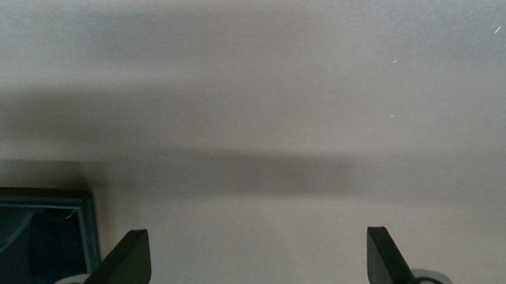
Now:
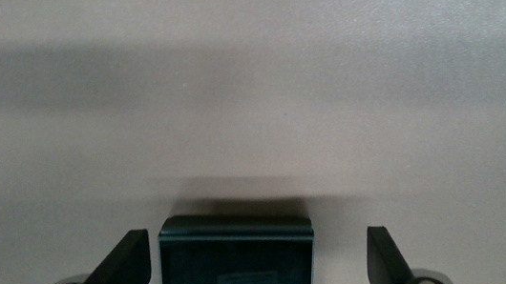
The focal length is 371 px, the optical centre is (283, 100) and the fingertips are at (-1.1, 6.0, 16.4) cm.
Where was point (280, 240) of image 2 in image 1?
[52, 208]
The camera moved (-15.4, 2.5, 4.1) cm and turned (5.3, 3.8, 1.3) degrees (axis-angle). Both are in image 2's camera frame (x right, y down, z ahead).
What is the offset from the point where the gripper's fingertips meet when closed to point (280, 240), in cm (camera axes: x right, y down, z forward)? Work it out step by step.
In image 1: (52, 208)
Lens distortion: small
Corrected for the turn = (52, 208) rotated by (-5.3, -3.8, -1.3) degrees = (11, 258)
Disparity in x = 11 - 280 = -269 px
Pixels from centre = 11 - 283 = -272 px
Depth = (focal length * move right - pixels from centre * move ahead) / disparity = (371 * (-15.4) - (-272) * 4.1) / (-269) = (-5713.4 - (-1115.2)) / (-269) = -4598.2 / (-269) = 17.1 cm
Right of the camera = (x - centre x) * depth / focal length = (280 - 283) * 17.1 / 371 = -0.1 cm
Down from the camera = (y - centre y) * depth / focal length = (240 - 100) * 17.1 / 371 = 6.5 cm
From the fingertips = (right, down, depth) - fingertips = (-0.1, 6.5, 17.1) - (-1.1, 6.0, 16.4) = (1.0, 0.5, 0.7) cm
Between the fingers? maybe
